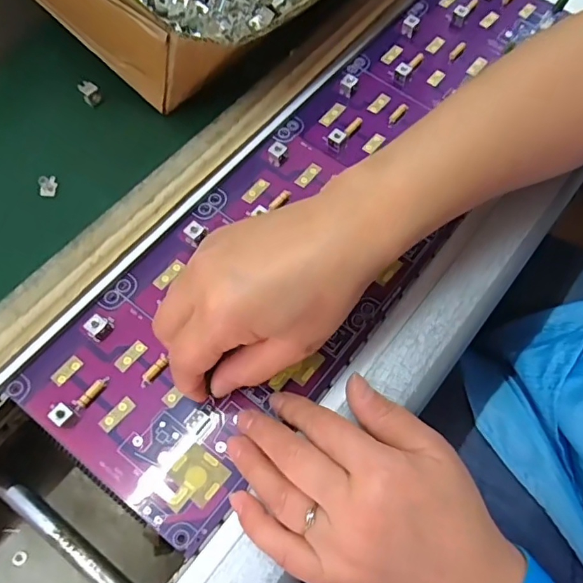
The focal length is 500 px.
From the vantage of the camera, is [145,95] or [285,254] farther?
[145,95]

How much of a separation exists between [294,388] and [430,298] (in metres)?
0.100

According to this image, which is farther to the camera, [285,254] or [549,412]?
[549,412]

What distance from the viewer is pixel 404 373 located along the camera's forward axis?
0.283m

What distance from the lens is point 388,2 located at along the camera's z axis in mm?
424

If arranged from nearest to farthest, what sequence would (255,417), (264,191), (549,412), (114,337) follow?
(255,417)
(114,337)
(264,191)
(549,412)

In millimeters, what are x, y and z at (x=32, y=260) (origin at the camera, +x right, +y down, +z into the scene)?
(-156, -18, 318)

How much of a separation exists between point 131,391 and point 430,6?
39.1cm

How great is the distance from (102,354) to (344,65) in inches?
11.06

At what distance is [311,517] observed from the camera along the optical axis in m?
0.231

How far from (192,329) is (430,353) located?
0.459 ft

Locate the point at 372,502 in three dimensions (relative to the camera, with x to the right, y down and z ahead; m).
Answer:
(0.037, 0.097, 0.220)

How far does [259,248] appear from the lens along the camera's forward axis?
234mm

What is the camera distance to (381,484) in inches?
8.78

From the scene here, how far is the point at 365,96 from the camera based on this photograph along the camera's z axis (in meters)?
0.389

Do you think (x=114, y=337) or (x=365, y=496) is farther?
(x=114, y=337)

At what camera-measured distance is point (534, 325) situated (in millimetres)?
499

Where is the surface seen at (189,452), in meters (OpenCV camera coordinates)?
(-0.057, 0.091, 0.280)

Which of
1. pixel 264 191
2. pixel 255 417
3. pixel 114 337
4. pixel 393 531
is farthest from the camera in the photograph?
pixel 264 191

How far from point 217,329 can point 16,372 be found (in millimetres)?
148

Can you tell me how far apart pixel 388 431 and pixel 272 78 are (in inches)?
10.58

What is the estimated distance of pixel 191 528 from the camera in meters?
0.263

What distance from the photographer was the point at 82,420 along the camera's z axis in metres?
0.287
